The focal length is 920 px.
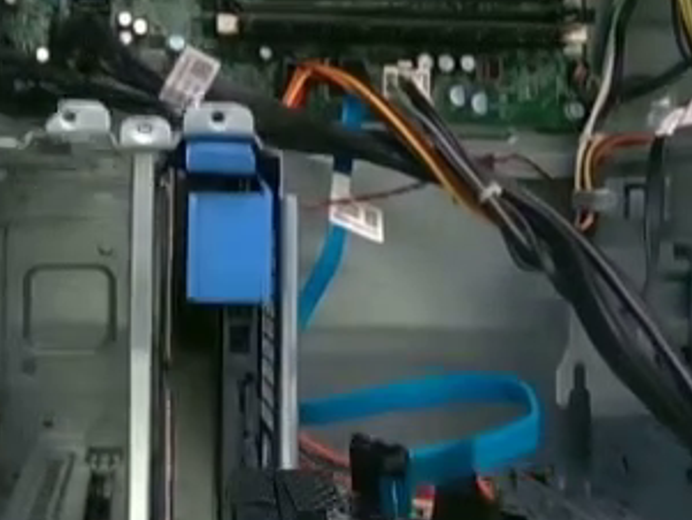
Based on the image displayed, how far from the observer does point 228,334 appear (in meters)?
0.229

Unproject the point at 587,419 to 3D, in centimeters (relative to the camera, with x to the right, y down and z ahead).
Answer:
(10.0, 6.6, 40.9)

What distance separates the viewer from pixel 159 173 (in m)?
0.223

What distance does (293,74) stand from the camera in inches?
13.64

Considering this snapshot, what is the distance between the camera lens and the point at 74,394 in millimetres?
365

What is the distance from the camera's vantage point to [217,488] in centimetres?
23.1

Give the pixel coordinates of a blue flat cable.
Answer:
(493, 445)

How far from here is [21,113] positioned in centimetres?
34.1

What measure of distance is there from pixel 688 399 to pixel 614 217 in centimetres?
9.6

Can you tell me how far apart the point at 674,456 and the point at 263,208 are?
0.203 meters

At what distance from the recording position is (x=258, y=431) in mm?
233

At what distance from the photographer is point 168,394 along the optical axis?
227 mm

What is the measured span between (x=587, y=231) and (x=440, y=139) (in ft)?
0.260

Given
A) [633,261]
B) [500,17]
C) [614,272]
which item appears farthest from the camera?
[500,17]

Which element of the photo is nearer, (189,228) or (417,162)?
(189,228)

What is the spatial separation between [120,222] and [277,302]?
152 mm

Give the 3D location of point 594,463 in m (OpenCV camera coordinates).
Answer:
(0.102, 0.083, 0.406)

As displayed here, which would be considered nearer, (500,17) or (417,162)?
(417,162)

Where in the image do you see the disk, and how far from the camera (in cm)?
(228,288), 22.3 cm
